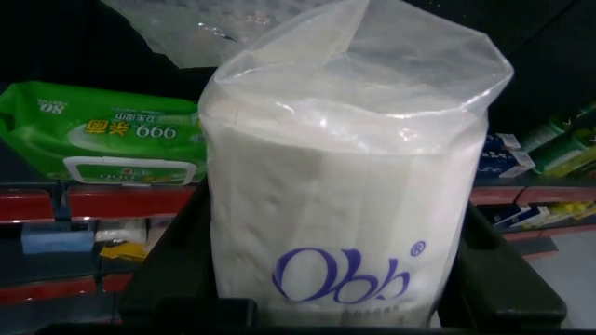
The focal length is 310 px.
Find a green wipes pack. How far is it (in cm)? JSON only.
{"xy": [96, 136], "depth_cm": 27.3}
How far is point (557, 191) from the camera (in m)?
0.774
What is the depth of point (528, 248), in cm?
164.7
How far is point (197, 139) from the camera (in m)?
0.309
